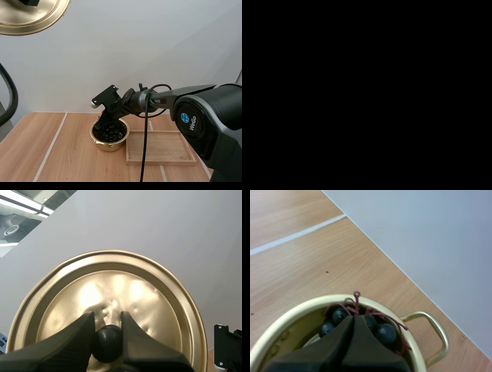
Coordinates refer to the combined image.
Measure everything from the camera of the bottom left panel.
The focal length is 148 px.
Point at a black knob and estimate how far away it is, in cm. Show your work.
Pixel: (108, 343)
Opposite edges: (107, 325), (107, 362)
Size in the image = 362 - 325 = 37 px
Physical size: about 2.7 cm
Distance = focal length * physical size / size in the image = 148 * 2.7 / 37 = 10.8 cm
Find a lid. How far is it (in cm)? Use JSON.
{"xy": [151, 315], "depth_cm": 14.4}
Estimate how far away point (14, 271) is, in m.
0.452
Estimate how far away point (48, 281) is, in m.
0.141
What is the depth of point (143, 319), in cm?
14.2
